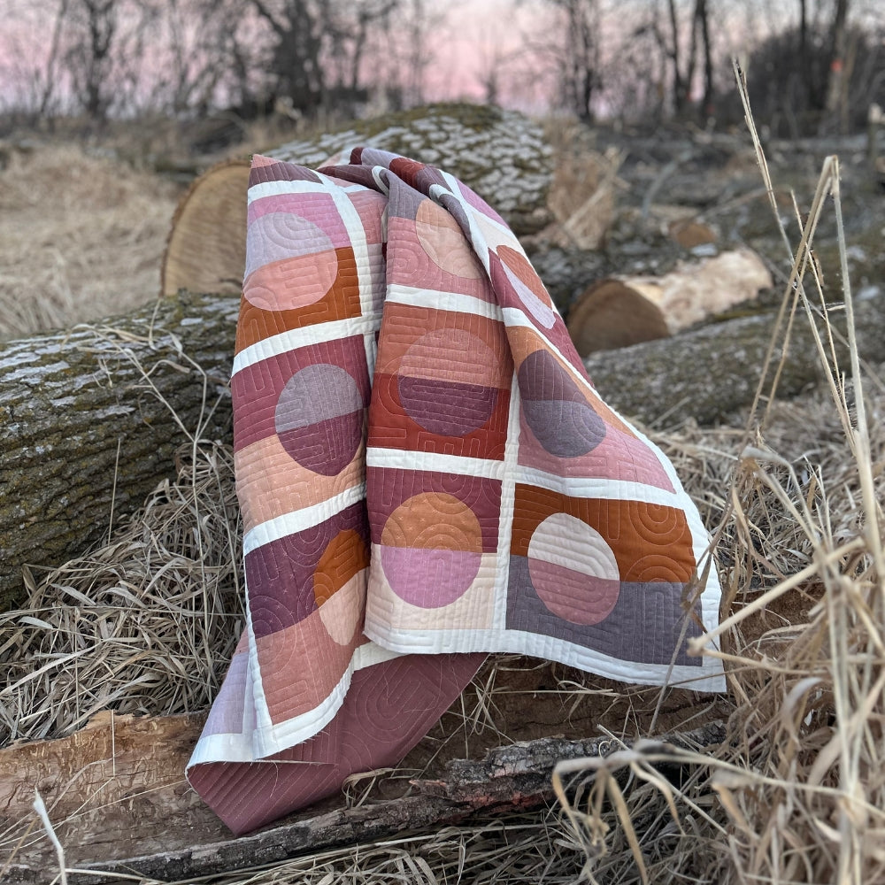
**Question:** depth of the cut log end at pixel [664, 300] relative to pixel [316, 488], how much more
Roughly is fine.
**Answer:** 1.0m

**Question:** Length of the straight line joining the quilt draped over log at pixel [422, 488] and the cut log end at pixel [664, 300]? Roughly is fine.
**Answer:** 1.2m

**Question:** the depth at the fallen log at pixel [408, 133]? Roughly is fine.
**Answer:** 2.2m

